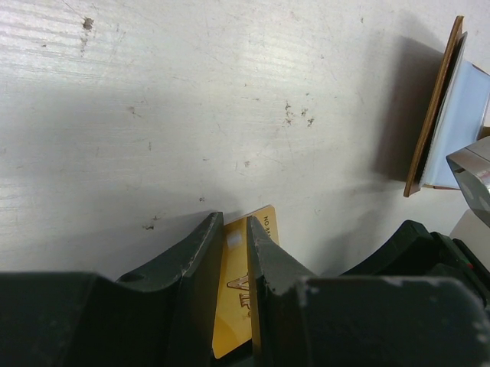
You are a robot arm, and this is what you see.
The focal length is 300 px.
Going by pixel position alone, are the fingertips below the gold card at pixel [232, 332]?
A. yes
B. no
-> B
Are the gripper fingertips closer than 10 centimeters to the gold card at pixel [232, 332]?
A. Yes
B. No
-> A
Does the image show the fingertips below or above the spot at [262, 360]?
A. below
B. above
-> B
